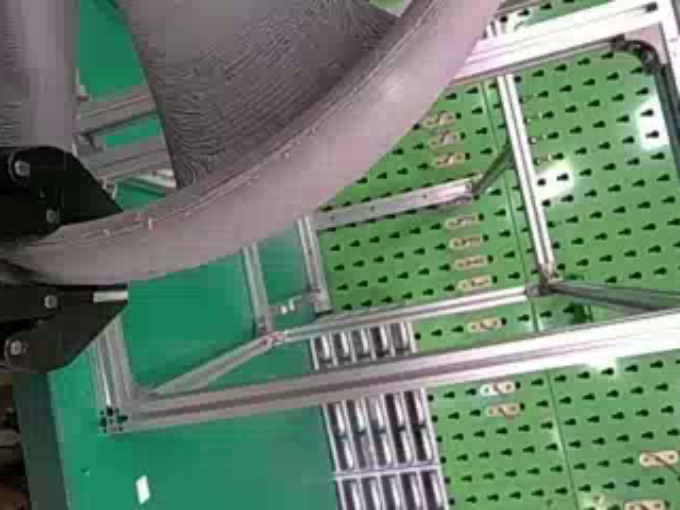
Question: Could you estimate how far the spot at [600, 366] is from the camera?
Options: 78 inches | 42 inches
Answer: 42 inches

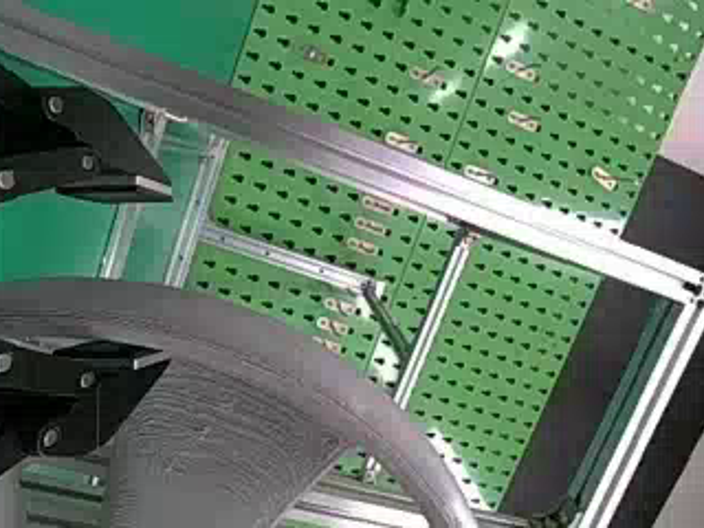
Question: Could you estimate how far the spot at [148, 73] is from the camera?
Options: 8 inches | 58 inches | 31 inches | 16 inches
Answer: 8 inches

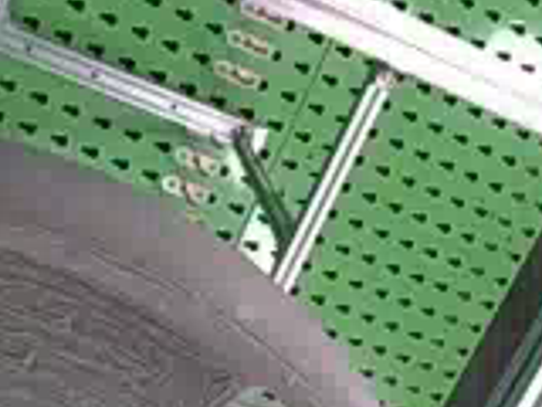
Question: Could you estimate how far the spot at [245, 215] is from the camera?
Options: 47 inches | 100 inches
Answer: 47 inches

